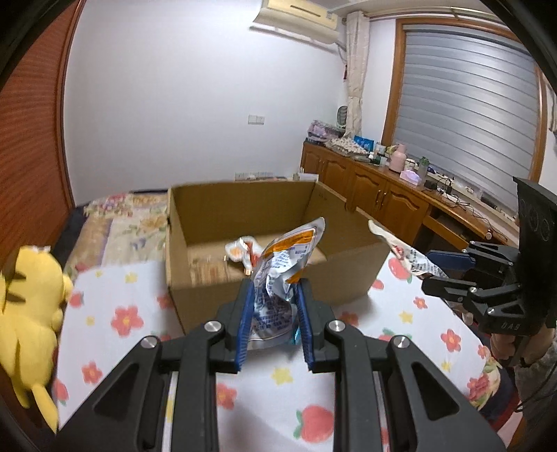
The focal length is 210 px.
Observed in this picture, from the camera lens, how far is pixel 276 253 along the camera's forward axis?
0.129 metres

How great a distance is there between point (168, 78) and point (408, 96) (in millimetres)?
2116

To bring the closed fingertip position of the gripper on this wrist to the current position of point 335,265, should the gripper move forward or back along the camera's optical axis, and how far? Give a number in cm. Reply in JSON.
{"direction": "forward", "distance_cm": 10.7}

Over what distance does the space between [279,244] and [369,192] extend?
160.9 centimetres

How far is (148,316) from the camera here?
24.5 centimetres

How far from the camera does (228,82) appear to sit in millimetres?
1551

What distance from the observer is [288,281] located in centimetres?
11.5

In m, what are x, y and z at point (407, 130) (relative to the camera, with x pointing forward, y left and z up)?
(1.507, -1.180, 0.911)

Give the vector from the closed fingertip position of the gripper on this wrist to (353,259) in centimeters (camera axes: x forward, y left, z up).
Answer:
(11.9, -9.5, -0.1)

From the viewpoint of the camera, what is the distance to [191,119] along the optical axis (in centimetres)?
160.7

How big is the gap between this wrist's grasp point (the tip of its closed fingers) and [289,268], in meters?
0.019

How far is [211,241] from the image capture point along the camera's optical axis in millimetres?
415

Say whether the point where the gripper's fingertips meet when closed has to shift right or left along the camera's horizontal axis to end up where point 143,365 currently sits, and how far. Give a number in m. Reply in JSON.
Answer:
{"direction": "left", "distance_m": 0.044}

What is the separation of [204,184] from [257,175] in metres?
1.933

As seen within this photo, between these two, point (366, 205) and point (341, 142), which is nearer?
point (366, 205)

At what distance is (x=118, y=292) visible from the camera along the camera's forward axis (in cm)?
26.4

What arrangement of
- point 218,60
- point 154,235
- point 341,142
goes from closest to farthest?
point 154,235
point 218,60
point 341,142

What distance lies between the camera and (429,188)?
4.187 feet

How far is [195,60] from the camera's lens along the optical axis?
4.262 ft

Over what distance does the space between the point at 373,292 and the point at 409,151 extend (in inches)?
69.93

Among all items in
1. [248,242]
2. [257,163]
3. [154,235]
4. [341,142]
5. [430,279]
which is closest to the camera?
[430,279]

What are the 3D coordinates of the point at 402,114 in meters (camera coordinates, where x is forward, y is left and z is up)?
(1.495, -1.160, 1.070)

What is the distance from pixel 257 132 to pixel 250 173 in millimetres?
440

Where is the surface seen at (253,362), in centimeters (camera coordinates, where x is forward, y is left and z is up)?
(22.4, 2.8, -15.9)

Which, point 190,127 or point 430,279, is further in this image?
point 190,127

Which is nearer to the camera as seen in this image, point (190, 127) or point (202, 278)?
point (202, 278)

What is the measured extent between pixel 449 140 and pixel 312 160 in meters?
1.396
